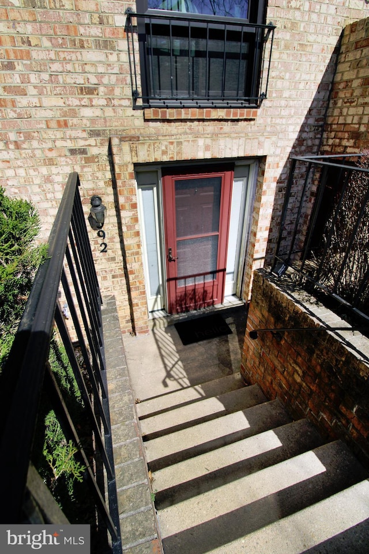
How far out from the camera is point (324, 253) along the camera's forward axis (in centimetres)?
219

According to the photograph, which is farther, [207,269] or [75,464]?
[207,269]

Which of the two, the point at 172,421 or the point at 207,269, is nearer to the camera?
the point at 172,421

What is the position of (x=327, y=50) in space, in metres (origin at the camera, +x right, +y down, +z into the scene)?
(1.69, -2.68, 3.31)

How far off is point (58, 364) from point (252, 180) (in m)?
3.29

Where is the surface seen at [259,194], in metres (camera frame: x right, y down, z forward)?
(1.03, -1.12, 3.83)

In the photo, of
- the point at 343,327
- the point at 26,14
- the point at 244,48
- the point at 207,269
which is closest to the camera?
the point at 343,327

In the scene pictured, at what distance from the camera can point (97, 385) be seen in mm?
1364

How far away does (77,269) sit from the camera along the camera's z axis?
4.90ft

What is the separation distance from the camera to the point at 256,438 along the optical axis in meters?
2.22

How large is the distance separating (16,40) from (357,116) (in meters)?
3.58

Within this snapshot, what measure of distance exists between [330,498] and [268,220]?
3181mm

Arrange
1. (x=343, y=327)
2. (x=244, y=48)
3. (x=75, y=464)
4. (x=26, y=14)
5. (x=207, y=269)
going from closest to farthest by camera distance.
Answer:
(x=75, y=464) < (x=343, y=327) < (x=26, y=14) < (x=244, y=48) < (x=207, y=269)

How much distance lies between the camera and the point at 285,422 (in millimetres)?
2473

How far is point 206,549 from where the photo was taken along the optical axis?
156 cm

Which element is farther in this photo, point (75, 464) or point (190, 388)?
point (190, 388)

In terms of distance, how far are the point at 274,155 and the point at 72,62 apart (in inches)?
95.8

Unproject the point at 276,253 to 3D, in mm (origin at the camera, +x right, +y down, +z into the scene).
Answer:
(832, -216, 2533)

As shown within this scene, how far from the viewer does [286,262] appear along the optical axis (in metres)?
2.55

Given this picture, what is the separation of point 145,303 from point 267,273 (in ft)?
6.11

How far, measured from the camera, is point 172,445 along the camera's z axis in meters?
2.40

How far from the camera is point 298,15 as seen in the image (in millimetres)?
3051

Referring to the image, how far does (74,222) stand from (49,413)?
1.03m
